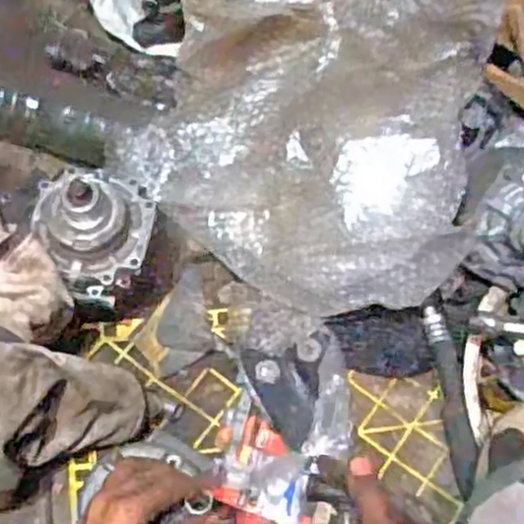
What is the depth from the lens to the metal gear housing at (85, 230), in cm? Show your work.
Edges: (116, 178), (74, 300)
True size across the line of sight ~ 12.6 cm
Apparent size = sqrt((116 - 74)**2 + (300 - 178)**2) = 129 px
Focal length ~ 710 px
Distance from the camera = focal length * true size / apparent size = 710 * 12.6 / 129 = 69.3 cm
